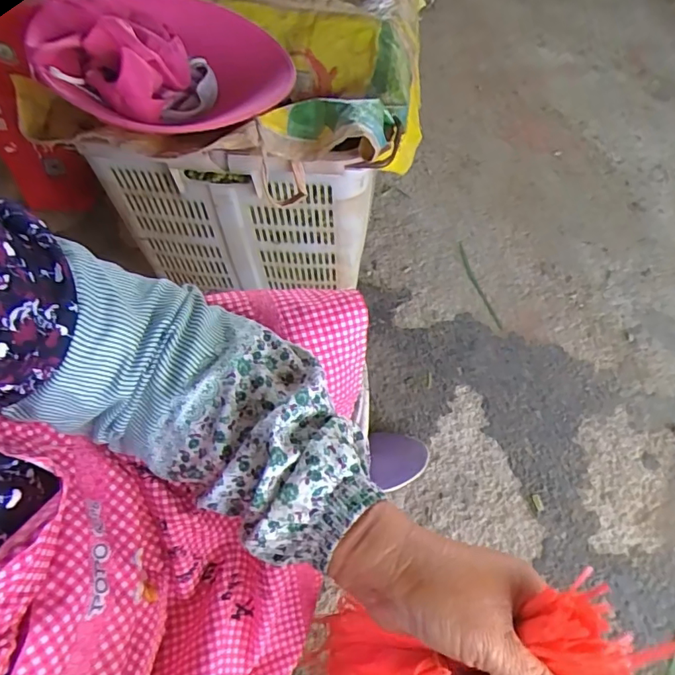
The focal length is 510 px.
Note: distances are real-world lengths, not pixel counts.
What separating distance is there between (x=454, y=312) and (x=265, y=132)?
0.491 m

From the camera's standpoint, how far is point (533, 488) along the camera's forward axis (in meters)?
0.773

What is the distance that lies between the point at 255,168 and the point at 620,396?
70.4 cm

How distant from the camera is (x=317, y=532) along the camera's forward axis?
0.289 meters

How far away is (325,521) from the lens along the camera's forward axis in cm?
28.6

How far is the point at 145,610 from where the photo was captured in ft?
1.178

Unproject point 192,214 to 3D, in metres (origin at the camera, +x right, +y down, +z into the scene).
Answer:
(-0.224, -0.191, 0.797)

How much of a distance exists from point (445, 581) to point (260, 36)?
756mm

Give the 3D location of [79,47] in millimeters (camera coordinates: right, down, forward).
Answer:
(-338, -380, 676)

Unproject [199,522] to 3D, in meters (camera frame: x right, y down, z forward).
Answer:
(-0.106, 0.143, 0.393)

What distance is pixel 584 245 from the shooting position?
1031mm

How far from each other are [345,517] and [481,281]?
2.622ft

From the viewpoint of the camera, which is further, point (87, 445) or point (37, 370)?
point (87, 445)

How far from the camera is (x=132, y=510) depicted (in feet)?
1.152

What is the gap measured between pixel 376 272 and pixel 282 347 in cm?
69.8

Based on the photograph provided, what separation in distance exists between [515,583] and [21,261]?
305mm

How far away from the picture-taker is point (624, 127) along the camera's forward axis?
1.216 m

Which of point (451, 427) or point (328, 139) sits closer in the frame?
point (328, 139)

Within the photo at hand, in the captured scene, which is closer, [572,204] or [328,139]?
[328,139]

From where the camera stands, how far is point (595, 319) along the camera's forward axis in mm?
929

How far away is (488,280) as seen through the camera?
1.002 m

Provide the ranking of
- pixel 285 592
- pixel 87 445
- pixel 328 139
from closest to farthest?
pixel 87 445 < pixel 285 592 < pixel 328 139

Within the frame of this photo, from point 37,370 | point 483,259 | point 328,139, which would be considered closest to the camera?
point 37,370
